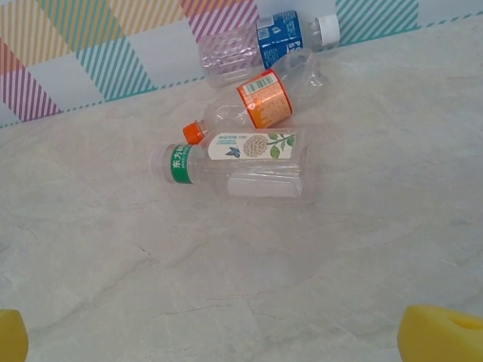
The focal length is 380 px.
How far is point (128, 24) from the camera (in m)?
0.48
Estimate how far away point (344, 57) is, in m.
0.44
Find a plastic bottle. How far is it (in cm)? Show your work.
Pixel: (233, 55)
Edge pixels: (202, 65), (337, 21)
Size in the image = √((337 - 202)² + (65 - 21)²) = 142 px
Actual size ≈ 17.1 cm
Distance = focal length · actual size / size in the image = 380 · 17.1 / 142 = 45.8 cm
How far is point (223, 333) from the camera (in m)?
0.30
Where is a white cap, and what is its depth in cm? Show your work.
Pixel: (329, 23)
Edge pixels: (327, 15), (332, 43)
Size in the image = √((332 - 327)² + (43 - 15)²) = 28 px
Actual size ≈ 3.1 cm
Distance = focal length · actual size / size in the image = 380 · 3.1 / 28 = 42.1 cm
